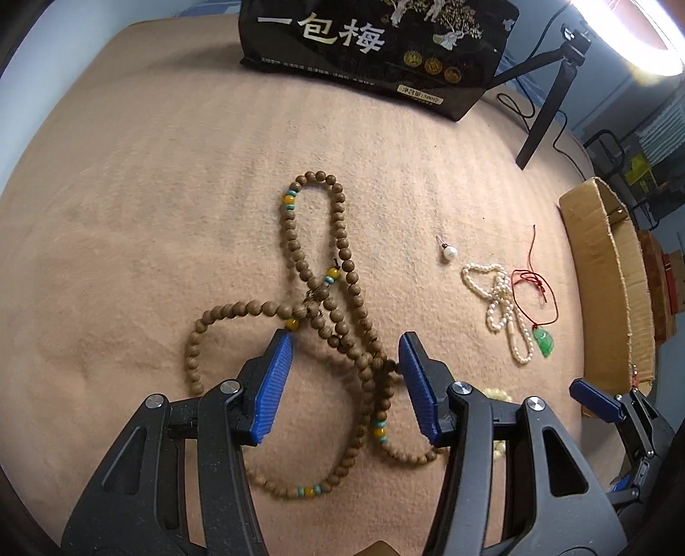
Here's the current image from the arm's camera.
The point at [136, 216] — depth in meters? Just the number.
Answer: 0.122
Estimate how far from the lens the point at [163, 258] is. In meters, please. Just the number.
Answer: 0.120
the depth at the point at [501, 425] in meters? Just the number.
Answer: 0.061
